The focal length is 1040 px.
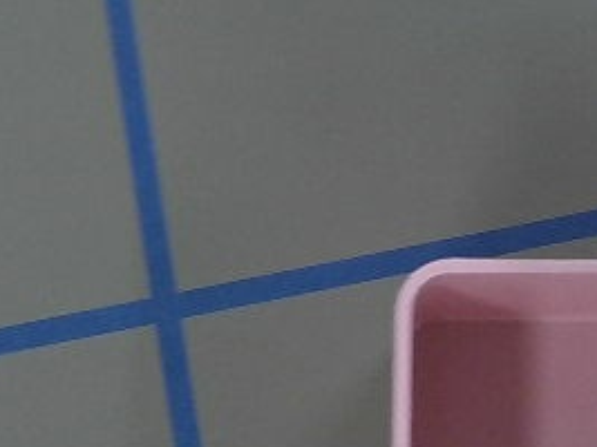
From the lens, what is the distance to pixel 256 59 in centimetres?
41.2

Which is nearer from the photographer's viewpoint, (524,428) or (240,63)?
(524,428)

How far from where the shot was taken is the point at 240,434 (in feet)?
1.279

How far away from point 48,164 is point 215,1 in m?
0.092

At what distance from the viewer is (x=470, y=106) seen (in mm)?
407

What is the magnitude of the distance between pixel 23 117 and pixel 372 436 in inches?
7.20

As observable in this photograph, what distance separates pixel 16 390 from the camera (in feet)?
1.295

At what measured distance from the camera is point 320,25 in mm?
413

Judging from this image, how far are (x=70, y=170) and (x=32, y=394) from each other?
3.41 inches

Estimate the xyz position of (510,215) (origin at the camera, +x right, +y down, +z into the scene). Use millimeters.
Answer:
(82, -3, 400)

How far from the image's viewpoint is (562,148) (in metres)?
0.403

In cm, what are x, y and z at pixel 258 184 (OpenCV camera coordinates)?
(-1.6, -1.5, 40.4)

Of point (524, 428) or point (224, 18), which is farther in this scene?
point (224, 18)

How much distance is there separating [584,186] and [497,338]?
70 millimetres

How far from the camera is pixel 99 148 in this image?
1.338ft

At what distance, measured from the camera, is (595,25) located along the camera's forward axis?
410 millimetres

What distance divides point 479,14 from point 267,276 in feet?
0.439

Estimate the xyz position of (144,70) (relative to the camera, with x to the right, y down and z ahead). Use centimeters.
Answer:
(-6.0, -6.0, 41.2)

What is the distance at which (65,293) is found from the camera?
0.400m

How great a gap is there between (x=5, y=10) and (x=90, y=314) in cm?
12.6

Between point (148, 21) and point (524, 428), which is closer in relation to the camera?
point (524, 428)
